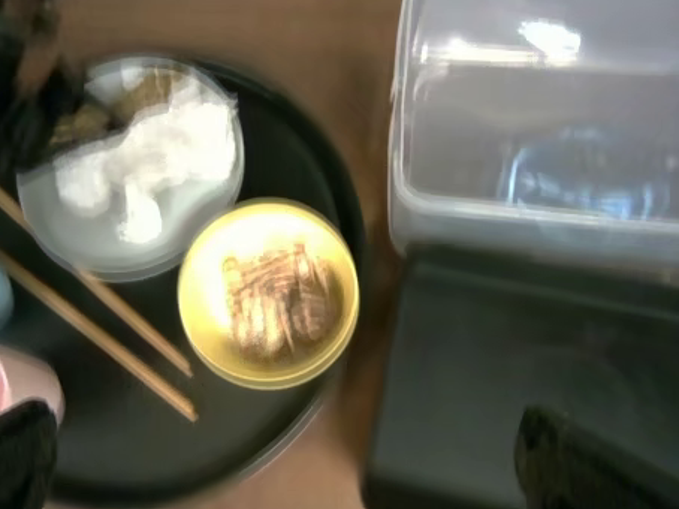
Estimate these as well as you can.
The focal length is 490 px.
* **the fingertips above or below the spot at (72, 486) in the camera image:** above
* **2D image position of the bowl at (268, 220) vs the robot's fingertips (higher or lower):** higher
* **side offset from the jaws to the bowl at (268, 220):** 1.2 centimeters to the left
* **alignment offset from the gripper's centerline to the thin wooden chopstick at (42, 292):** 19.3 centimeters to the left / 12.0 centimeters down
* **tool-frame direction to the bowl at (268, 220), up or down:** down
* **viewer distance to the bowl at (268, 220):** 34.9 centimeters
